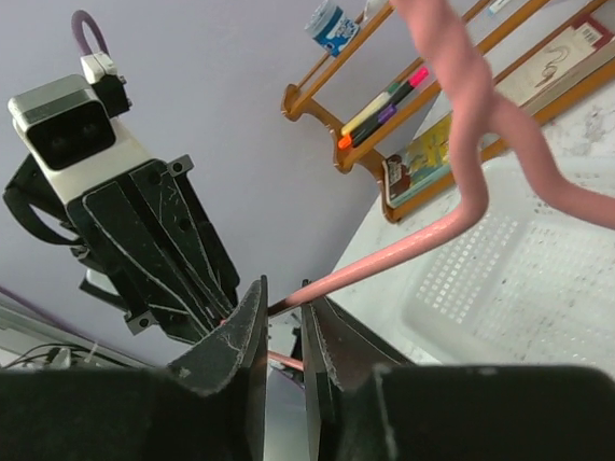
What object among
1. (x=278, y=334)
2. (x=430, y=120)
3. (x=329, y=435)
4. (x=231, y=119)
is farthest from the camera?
(x=430, y=120)

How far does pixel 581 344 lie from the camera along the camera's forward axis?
46.4 centimetres

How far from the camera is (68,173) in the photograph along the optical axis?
0.769ft

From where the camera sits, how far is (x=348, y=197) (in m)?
0.995

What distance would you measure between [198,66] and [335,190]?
39.5 cm

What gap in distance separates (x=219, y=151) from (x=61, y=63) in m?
0.319

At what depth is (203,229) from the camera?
0.264 metres

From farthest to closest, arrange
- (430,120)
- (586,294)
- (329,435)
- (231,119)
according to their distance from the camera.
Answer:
(430,120) > (231,119) > (586,294) > (329,435)

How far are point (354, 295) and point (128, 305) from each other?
62.0cm

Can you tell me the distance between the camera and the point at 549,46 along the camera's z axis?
695mm

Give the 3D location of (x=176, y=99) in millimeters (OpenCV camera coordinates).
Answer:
(-257, -256, 811)

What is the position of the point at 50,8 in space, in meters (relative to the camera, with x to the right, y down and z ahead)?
(-0.446, -0.386, 0.705)

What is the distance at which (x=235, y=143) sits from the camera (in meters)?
0.871

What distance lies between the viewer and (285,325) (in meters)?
0.636

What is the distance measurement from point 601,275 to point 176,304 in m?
0.476

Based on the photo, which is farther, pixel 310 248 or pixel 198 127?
pixel 310 248

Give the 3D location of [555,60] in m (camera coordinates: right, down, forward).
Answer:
(0.388, -0.266, 0.668)

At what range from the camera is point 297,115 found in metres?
0.781

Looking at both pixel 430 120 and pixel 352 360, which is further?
pixel 430 120

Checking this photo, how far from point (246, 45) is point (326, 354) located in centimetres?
86.5

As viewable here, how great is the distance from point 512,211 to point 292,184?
0.475m

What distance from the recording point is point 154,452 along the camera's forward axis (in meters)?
0.034

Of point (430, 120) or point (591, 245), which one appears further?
point (430, 120)
